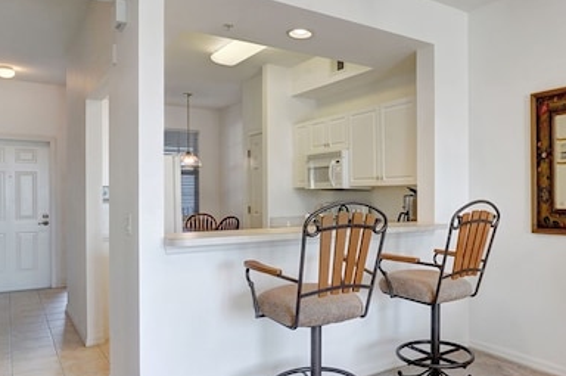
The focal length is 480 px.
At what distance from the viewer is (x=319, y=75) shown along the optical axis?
5.19m

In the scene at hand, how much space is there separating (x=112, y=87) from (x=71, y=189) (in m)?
2.19

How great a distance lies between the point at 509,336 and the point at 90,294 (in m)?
3.33

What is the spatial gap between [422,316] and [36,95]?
5.81 m

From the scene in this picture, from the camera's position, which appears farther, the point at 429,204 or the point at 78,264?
the point at 78,264

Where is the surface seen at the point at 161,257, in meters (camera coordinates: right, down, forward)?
(-0.61, 0.36, 2.53)

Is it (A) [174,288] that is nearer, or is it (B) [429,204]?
(A) [174,288]

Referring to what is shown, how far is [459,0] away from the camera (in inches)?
139

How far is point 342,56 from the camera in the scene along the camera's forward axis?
12.8 ft

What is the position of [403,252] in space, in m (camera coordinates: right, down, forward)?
(0.88, 0.47, 3.38)

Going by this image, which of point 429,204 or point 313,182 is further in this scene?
point 313,182

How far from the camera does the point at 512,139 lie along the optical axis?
11.0 ft

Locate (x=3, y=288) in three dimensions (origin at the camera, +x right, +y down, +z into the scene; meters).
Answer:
(-3.57, 1.32, 6.69)

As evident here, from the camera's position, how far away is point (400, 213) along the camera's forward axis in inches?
185

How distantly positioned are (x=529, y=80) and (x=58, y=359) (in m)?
4.03

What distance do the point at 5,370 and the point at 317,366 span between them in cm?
248

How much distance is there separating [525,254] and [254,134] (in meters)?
3.58

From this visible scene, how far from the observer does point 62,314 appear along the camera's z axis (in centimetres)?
527

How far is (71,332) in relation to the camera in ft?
14.9

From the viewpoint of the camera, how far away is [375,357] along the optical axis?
3.23 meters

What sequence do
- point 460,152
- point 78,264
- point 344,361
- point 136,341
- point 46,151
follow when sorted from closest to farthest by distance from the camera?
point 136,341
point 344,361
point 460,152
point 78,264
point 46,151

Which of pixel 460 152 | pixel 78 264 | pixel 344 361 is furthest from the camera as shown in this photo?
pixel 78 264

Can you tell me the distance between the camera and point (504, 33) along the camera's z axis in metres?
3.44
